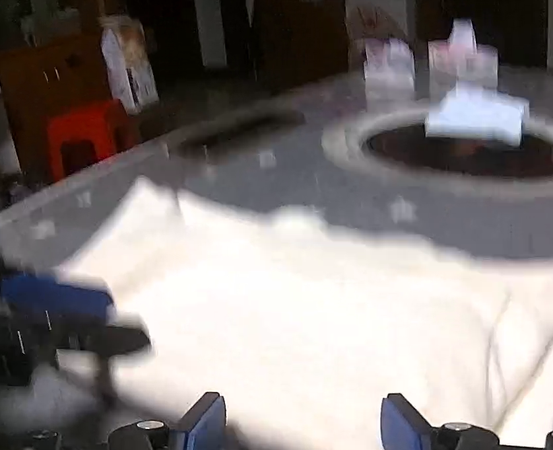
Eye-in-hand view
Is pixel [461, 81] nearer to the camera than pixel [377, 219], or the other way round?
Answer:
Pixel [377, 219].
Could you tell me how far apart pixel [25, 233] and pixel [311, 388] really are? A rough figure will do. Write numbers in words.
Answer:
Thirty-four centimetres.
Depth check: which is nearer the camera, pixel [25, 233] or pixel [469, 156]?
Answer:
Pixel [25, 233].
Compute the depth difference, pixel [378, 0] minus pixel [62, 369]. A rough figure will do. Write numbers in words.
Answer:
Three hundred seventy-five centimetres.
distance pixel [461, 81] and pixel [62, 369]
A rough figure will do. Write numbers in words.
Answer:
Eighty centimetres.
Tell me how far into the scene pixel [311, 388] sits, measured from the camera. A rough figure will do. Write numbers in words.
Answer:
Seventeen centimetres.
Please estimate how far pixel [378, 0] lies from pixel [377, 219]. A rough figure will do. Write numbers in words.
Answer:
Four hundred twenty-two centimetres.
